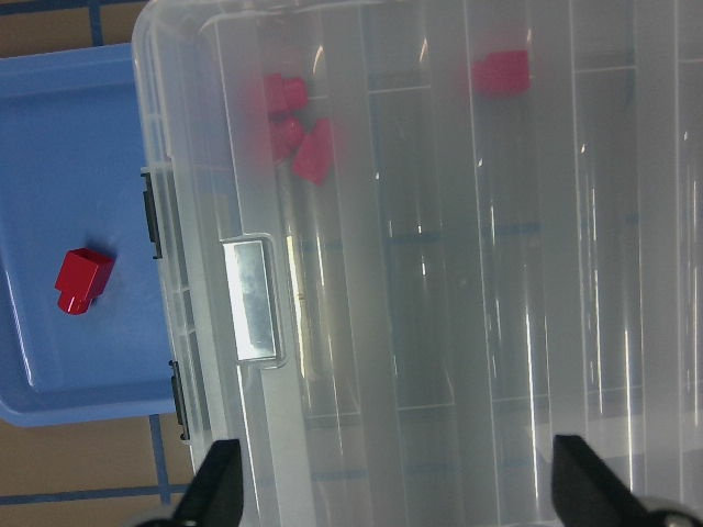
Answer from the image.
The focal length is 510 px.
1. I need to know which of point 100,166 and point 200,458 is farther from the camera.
point 100,166
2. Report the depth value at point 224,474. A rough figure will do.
approximately 13cm
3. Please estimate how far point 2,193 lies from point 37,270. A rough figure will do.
approximately 8cm
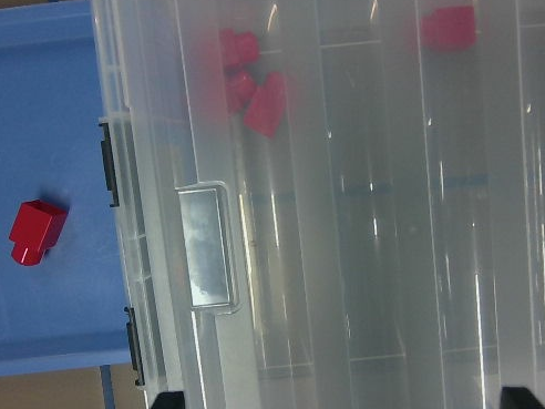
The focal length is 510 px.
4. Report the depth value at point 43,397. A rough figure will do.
approximately 52cm
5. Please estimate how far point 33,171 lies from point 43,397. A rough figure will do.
approximately 22cm
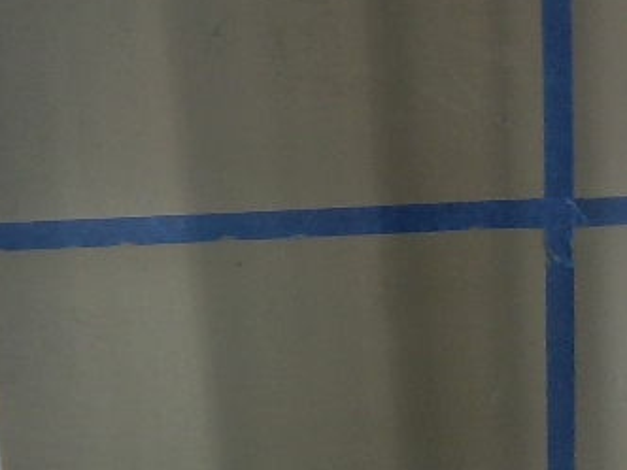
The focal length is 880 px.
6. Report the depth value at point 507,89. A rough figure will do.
approximately 30cm
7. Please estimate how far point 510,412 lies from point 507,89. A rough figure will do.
approximately 11cm
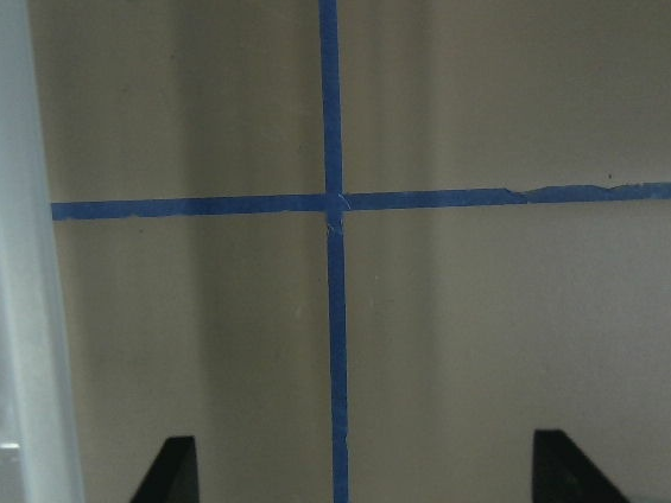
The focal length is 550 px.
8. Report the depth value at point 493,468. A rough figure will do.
approximately 36cm
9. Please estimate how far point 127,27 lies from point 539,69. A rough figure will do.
approximately 23cm
